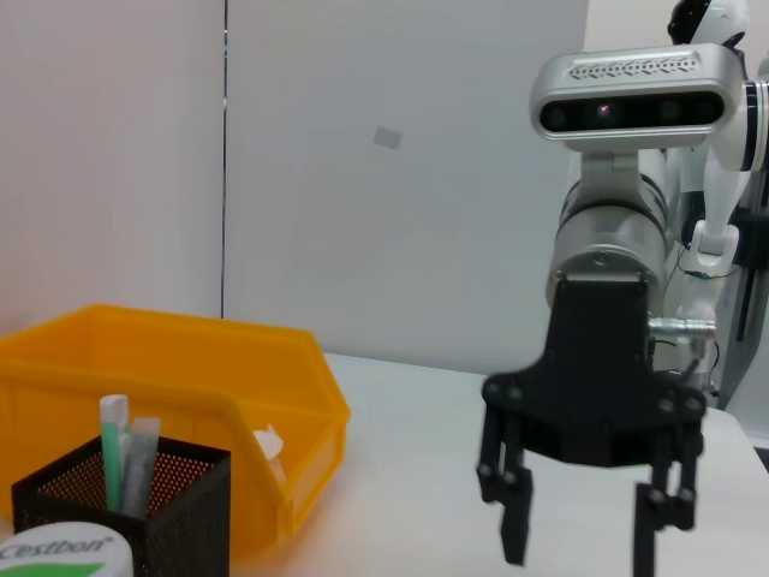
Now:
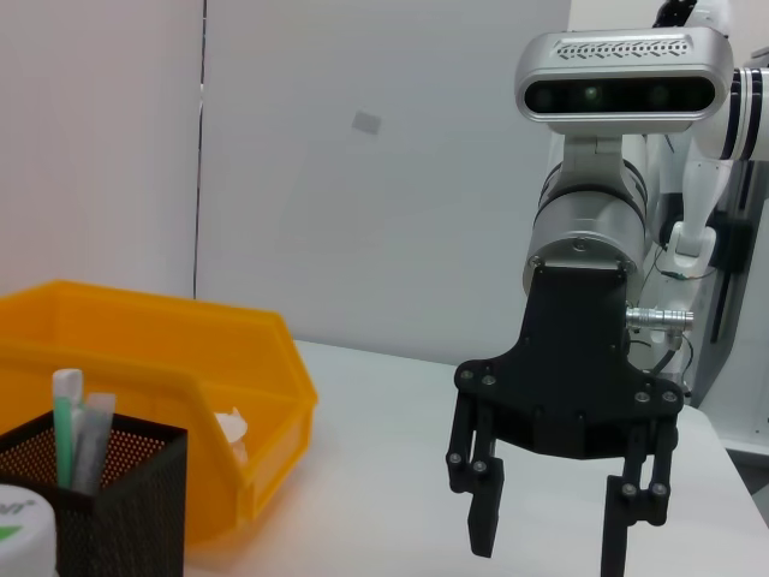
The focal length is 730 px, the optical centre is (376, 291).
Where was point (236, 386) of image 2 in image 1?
[269, 403]
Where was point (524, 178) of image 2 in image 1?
[544, 187]
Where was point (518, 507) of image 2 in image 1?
[550, 517]
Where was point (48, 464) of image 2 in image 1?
[98, 487]
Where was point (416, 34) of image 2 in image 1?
[433, 49]
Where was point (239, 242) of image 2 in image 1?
[265, 258]
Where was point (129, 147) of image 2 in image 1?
[157, 170]
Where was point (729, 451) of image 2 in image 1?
[758, 450]
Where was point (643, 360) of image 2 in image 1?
[669, 362]
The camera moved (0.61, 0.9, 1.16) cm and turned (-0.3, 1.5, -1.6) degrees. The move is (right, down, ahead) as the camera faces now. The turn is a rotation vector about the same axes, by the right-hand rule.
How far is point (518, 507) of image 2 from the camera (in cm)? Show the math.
Match in image 1: (550, 517)
Lens distortion: small
Corrected for the turn = (550, 517) rotated by (0.3, -1.5, 1.6) degrees = (523, 516)
Parallax in y = 516 − 507 = 9 px, too small to triangulate
Depth ≈ 53.6 cm
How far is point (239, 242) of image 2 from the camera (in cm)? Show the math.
Match in image 1: (265, 258)
Lens distortion: small
Corrected for the turn = (265, 258) rotated by (0.3, -1.5, 1.6) degrees = (246, 251)
Parallax in y = 251 − 242 = 9 px, too small to triangulate
Depth ≈ 88.5 cm
